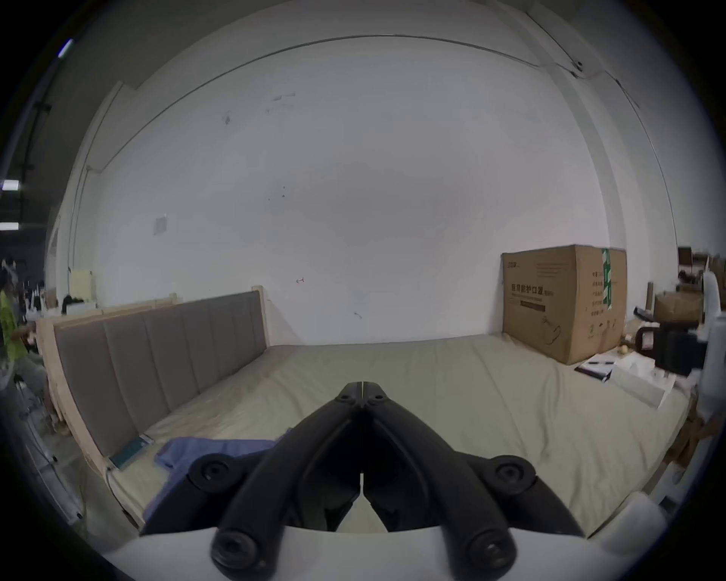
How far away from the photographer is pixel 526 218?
1114mm

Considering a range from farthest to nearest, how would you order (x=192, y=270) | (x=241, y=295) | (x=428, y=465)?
1. (x=192, y=270)
2. (x=241, y=295)
3. (x=428, y=465)

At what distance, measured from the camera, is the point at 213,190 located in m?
1.236

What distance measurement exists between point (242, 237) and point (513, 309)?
1761mm

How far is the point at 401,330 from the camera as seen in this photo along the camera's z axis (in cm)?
123.7

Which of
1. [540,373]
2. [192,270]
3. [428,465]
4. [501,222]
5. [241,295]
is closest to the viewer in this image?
[428,465]

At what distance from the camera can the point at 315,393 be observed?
0.688 m

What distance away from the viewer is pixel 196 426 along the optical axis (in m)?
0.424

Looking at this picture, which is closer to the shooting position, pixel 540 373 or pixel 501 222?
pixel 540 373

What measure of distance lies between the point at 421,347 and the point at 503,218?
3.159 ft

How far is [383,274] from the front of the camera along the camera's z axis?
4.002 ft

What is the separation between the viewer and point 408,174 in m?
1.153

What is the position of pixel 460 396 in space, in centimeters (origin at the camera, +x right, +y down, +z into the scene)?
(30.9, 33.5, 58.6)

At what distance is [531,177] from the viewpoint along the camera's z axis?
1074 millimetres

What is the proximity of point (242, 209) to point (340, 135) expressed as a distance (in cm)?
81.6

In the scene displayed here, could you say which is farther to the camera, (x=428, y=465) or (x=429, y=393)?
(x=429, y=393)

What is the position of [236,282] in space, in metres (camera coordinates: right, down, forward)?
(-0.844, -0.061, 1.279)

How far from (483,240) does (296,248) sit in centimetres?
113.7

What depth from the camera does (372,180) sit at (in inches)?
46.18

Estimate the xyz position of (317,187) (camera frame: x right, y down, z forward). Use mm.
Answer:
(-281, -638, 1197)

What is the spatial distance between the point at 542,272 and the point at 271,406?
1.260 meters

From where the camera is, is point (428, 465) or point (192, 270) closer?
point (428, 465)

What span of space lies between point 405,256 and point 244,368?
1.041 m
